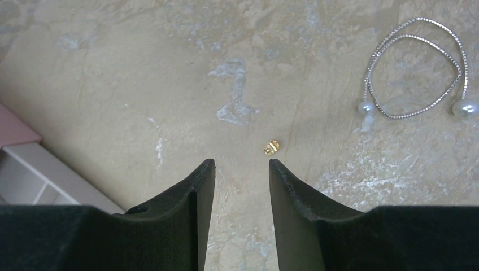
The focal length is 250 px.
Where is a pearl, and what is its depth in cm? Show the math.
Position in the image: (466, 106)
Endpoints: (465, 100), (465, 118)
Span in the image = 118 - 100 = 18 px
Real span ≈ 1.4 cm
Depth = focal length * real span / span in the image = 250 * 1.4 / 18 = 19.4 cm
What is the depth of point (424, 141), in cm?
20.1
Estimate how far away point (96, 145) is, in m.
0.24
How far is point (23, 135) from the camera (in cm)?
23.3
